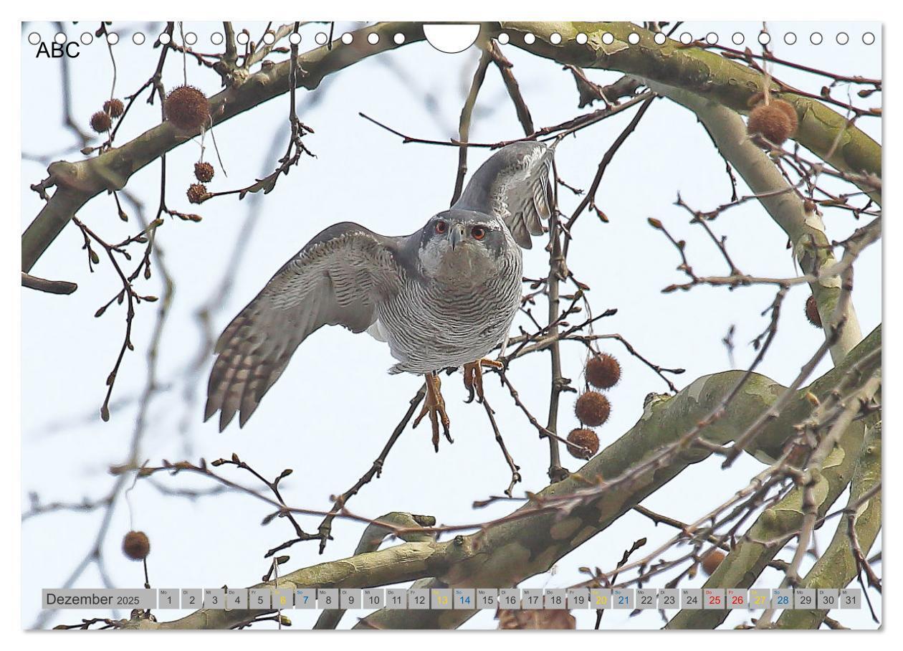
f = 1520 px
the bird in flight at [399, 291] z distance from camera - 1.90 m
